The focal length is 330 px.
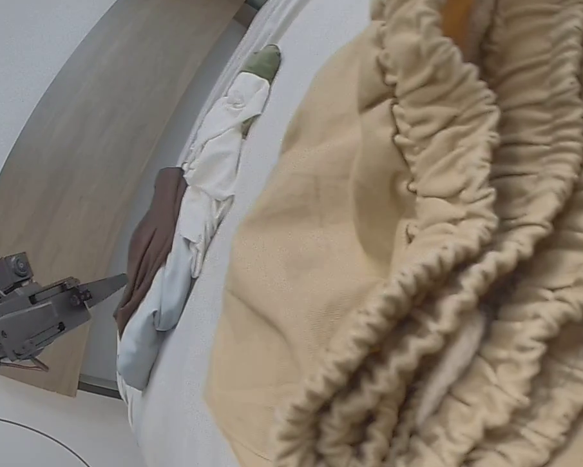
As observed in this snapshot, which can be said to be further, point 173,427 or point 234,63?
point 234,63

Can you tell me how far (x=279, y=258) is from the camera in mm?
147

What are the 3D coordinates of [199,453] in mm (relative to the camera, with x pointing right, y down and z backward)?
(-88, 181, -256)

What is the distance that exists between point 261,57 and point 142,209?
678 mm

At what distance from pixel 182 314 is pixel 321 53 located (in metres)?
0.35

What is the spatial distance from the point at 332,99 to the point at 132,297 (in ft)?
1.49

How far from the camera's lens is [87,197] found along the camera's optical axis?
92.7 centimetres

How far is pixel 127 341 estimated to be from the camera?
475 millimetres

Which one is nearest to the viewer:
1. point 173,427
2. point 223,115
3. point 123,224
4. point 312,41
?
point 173,427

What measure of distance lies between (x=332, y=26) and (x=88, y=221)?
85.3 centimetres

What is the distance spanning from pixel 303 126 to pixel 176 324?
1.171 ft

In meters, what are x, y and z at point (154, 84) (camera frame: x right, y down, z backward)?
(-0.462, -0.475, -1.059)

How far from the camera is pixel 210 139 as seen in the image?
1.506ft

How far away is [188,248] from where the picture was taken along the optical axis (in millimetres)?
452

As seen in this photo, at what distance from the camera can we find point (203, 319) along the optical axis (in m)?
0.35

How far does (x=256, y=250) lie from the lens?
159mm

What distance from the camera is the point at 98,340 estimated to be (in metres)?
0.89

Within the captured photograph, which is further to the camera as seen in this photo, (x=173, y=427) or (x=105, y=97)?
(x=105, y=97)

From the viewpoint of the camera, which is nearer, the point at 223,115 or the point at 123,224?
the point at 223,115

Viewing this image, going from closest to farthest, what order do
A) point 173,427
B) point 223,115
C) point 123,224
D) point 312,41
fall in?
point 173,427 < point 312,41 < point 223,115 < point 123,224

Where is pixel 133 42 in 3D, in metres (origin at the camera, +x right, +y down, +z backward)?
(-0.557, -0.623, -1.041)

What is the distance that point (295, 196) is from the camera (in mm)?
160

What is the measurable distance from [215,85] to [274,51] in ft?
2.14
